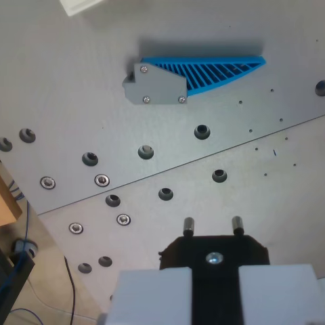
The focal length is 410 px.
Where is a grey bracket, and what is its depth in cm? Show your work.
Position in the image: (155, 85)
Edge pixels: (123, 84), (186, 84)
Apparent size = 186 - 123 = 63 px
True size ≈ 6.2 cm
Distance = focal length * true size / apparent size = 410 * 6.2 / 63 = 40.3 cm
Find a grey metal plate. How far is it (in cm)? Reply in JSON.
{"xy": [306, 202], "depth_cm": 51.9}
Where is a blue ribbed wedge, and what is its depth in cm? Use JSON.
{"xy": [214, 71], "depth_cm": 41.4}
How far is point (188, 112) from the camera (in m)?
0.460
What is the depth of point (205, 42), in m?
0.426
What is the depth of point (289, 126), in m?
0.472
